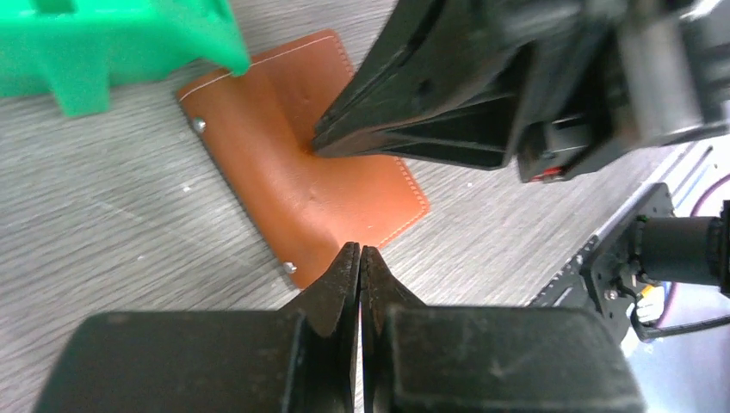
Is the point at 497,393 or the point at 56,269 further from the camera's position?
the point at 56,269

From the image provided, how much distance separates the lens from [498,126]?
12.8 centimetres

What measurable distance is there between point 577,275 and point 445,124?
263 mm

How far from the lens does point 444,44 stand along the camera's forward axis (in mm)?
86

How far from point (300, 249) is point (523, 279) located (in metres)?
0.191

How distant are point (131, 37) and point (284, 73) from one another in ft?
0.254

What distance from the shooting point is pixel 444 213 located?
241 millimetres

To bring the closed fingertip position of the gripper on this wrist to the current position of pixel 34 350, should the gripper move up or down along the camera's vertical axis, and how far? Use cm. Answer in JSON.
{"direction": "down", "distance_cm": 3.2}

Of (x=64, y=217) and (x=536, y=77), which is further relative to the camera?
(x=64, y=217)

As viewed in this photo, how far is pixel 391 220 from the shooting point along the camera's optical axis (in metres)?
0.187

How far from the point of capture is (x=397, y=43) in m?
0.107

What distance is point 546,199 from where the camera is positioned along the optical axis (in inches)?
11.99

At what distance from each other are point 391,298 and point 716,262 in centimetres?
36.5

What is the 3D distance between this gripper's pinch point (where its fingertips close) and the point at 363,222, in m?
0.033

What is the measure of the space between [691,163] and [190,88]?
2.030ft

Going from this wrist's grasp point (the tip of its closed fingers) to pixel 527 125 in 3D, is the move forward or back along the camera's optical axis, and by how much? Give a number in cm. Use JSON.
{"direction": "back", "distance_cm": 4.3}

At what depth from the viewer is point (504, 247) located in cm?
27.2

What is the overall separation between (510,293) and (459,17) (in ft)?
0.779

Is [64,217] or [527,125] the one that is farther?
[64,217]

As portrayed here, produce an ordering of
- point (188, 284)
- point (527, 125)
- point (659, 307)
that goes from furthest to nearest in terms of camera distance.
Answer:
point (659, 307) > point (188, 284) > point (527, 125)

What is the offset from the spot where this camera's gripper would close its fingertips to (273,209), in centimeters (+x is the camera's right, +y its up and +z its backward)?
(-3.8, 1.8, -1.4)

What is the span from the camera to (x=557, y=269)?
308mm

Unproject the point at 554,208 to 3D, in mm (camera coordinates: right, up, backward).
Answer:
(160, 0, -311)

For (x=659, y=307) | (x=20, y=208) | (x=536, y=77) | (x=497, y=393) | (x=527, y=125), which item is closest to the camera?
(x=497, y=393)

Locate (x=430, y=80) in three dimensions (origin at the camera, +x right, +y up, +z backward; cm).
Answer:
(1.7, 3.3, -9.5)

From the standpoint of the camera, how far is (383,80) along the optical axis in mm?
117

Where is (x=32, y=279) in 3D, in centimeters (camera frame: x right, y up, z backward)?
(-11.7, -2.5, -12.9)
